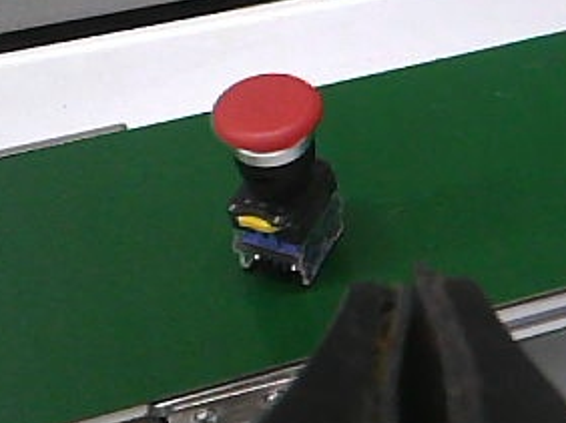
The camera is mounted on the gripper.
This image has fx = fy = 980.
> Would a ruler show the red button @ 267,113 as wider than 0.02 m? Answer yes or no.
Yes
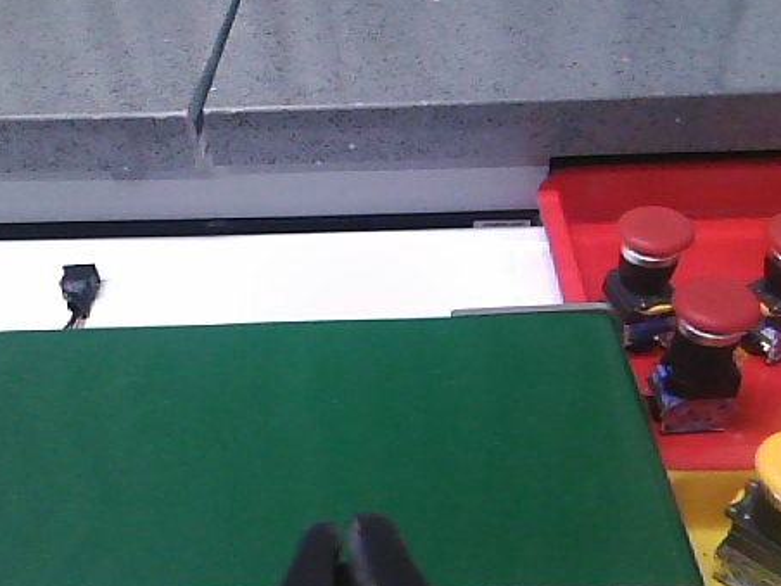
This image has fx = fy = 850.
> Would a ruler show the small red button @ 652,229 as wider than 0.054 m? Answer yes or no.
No
